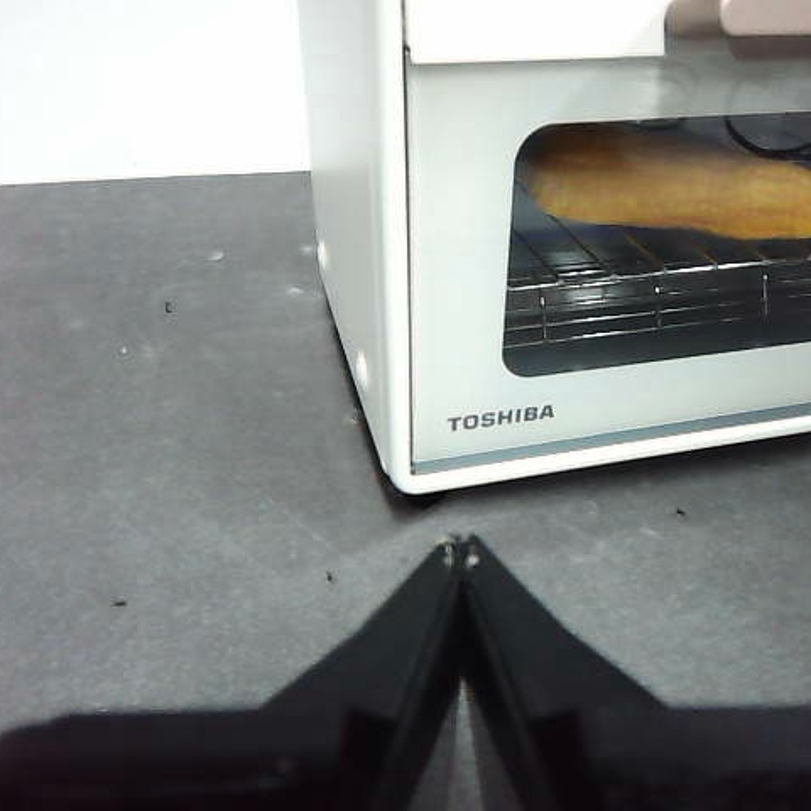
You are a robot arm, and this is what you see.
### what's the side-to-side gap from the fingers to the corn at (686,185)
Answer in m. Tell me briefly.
Approximately 0.075 m right.

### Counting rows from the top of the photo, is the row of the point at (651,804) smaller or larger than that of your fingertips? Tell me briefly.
The row number is larger for the point at (651,804).

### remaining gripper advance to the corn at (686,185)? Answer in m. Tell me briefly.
About 0.162 m.

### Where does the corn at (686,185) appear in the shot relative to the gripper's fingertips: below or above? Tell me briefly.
The corn at (686,185) appears above the gripper's fingertips in the shot.

